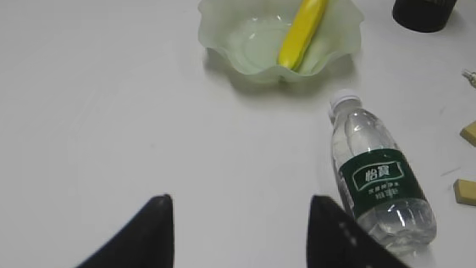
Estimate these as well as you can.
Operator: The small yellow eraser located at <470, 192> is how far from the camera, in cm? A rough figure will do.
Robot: Around 40cm.
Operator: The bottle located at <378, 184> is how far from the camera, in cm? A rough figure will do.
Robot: Around 36cm.
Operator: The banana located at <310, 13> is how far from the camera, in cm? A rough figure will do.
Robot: Around 55cm.
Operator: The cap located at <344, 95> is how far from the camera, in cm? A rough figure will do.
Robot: Around 46cm.
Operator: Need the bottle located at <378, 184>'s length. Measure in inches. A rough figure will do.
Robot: close to 7in
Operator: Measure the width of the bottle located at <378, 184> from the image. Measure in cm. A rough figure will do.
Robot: About 6cm across.
